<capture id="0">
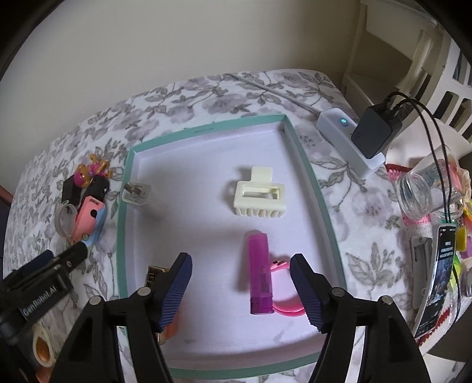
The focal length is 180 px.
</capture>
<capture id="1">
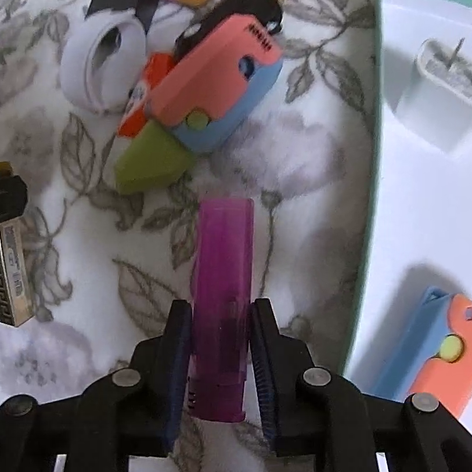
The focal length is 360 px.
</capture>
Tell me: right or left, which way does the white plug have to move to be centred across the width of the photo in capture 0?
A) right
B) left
A)
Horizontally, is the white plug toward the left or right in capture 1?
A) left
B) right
B)
